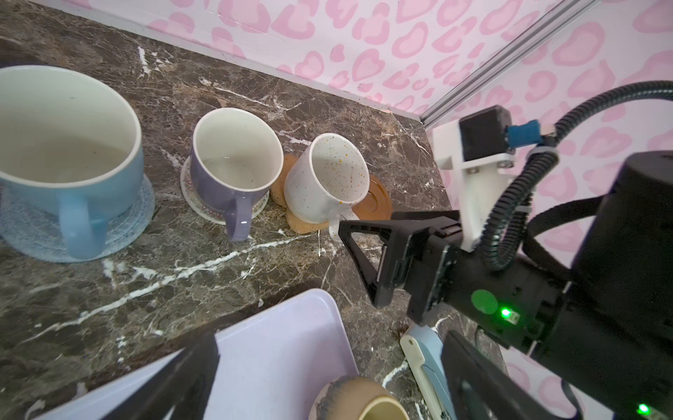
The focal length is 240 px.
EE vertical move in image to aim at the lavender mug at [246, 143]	Up
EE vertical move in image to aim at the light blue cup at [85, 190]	Up
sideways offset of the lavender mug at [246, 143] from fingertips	Left by 9.4 cm
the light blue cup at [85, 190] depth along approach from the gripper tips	8.0 cm
